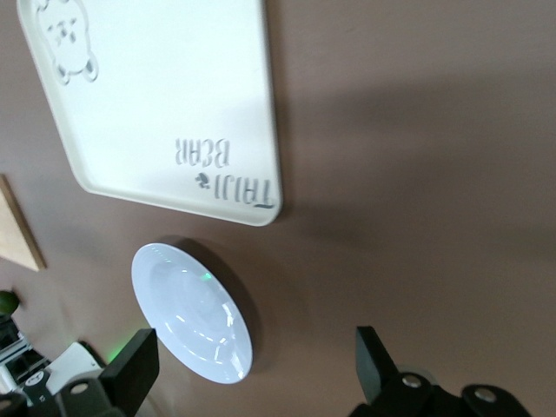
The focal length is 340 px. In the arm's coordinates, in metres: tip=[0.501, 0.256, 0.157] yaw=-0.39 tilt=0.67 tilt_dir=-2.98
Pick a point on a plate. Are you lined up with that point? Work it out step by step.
Plate: pixel (195, 317)
Where the gripper would land, going straight down: (370, 212)
Gap right in the image ≈ -0.229 m
Gap up in the image ≈ -0.225 m
Image right, in the arm's axes = (cos(yaw), sin(yaw)) = (cos(-0.39), sin(-0.39)) = (0.925, -0.380)
Image up, in the arm's axes = (-sin(yaw), cos(yaw)) = (0.380, 0.925)
Move = gap right × image right + gap up × image up = -0.229 × (0.925, -0.380) + (-0.225) × (0.380, 0.925) = (-0.297, -0.121) m
New position = tip + move = (0.501, 0.256) + (-0.297, -0.121) = (0.204, 0.135) m
Length of the move = √((-0.297)² + (-0.121)²) = 0.321 m
Lined up (within 0.02 m)? 0.321 ≥ 0.02, so no
